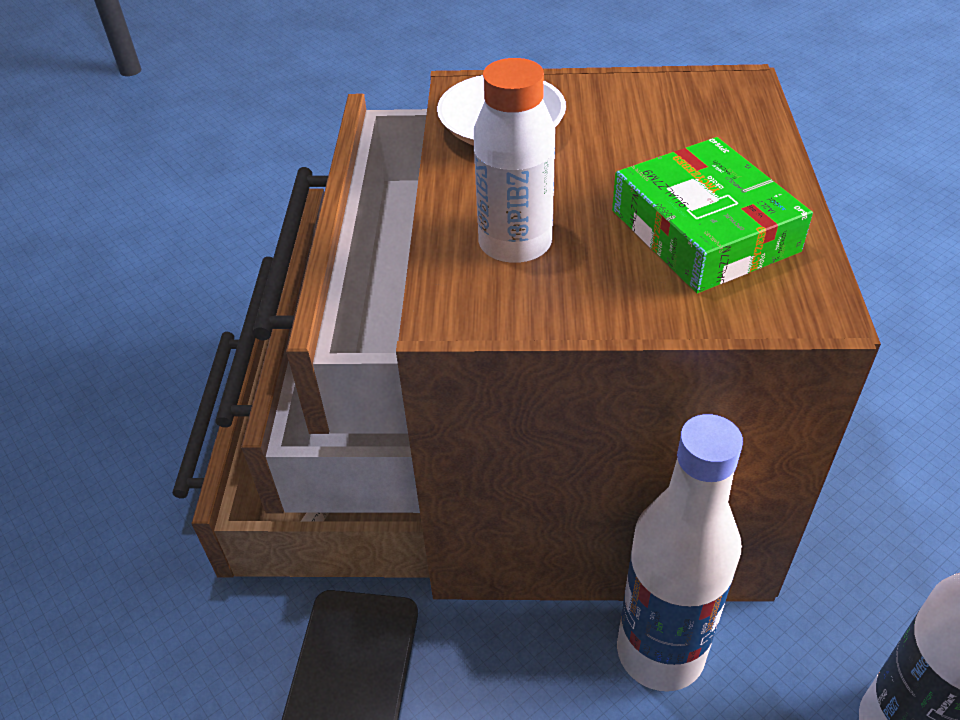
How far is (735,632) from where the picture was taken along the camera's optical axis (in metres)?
0.625

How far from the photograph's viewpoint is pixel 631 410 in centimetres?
49.3

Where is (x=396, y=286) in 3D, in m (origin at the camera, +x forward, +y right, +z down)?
(0.619, -0.057, -0.050)

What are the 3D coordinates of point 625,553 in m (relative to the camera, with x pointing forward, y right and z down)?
(0.599, 0.096, 0.128)

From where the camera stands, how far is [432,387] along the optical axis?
0.484 metres

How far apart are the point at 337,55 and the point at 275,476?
79.6cm

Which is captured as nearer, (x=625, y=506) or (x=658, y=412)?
(x=658, y=412)

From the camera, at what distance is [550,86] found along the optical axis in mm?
602

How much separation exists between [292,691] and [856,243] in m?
0.673

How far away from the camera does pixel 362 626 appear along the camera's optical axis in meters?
0.629

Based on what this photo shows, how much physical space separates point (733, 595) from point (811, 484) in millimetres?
135

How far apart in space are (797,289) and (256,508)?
1.391ft

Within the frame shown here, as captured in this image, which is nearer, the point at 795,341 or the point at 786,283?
the point at 795,341

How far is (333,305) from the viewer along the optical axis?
524 millimetres

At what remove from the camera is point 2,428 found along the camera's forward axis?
30.58 inches

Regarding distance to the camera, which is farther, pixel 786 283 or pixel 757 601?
pixel 757 601

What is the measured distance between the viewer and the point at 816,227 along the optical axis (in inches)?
20.51
